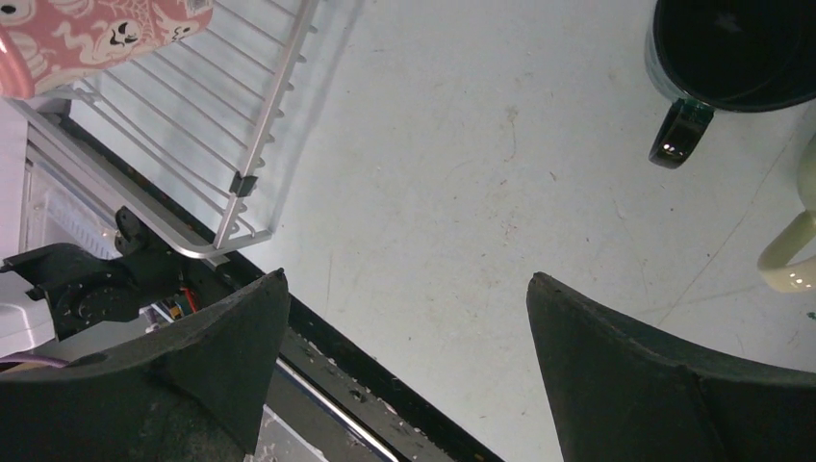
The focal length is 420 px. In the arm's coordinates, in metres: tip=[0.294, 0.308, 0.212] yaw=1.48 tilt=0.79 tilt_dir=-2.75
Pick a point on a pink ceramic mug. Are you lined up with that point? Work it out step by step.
Pink ceramic mug: at (66, 38)
Spot straight below the gripper: (515, 204)
Offset right in the image ≈ -0.187 m
Offset up in the image ≈ 0.098 m
Image right, in the arm's axes = (cos(yaw), sin(yaw)) = (cos(1.48), sin(1.48)) = (0.091, 0.996)
Image up, in the arm's axes = (-sin(yaw), cos(yaw)) = (-0.996, 0.091)
Move = offset right × image right + offset up × image up = -0.187 × (0.091, 0.996) + 0.098 × (-0.996, 0.091) = (-0.115, -0.177) m
Target = tip + move = (0.294, 0.308) + (-0.115, -0.177) = (0.179, 0.131) m
Length of the move = √((-0.115)² + (-0.177)²) = 0.211 m
Lined up (within 0.02 m)? 0.211 ≥ 0.02, so no
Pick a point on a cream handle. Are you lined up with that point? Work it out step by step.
Cream handle: at (789, 278)
Spot straight below the gripper: (515, 204)
Offset right in the image ≈ 0.150 m
Offset up in the image ≈ -0.017 m
Image right, in the arm's axes = (cos(yaw), sin(yaw)) = (cos(1.48), sin(1.48)) = (0.091, 0.996)
Image up, in the arm's axes = (-sin(yaw), cos(yaw)) = (-0.996, 0.091)
Move = offset right × image right + offset up × image up = 0.150 × (0.091, 0.996) + (-0.017) × (-0.996, 0.091) = (0.031, 0.148) m
Target = tip + move = (0.294, 0.308) + (0.031, 0.148) = (0.325, 0.456) m
Length of the move = √(0.031² + 0.148²) = 0.151 m
Lined up (within 0.02 m)? 0.151 ≥ 0.02, so no
